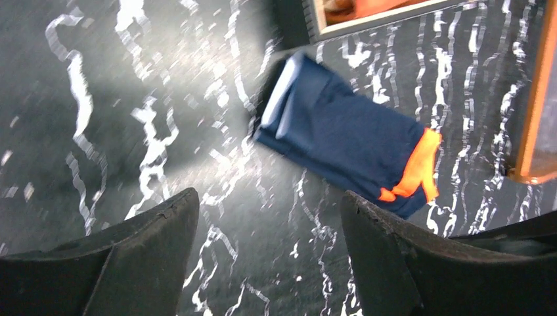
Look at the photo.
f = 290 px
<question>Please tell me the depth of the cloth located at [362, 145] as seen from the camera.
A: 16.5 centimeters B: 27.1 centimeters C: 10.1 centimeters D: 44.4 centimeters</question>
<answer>B</answer>
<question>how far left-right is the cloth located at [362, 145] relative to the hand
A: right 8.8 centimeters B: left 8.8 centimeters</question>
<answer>A</answer>
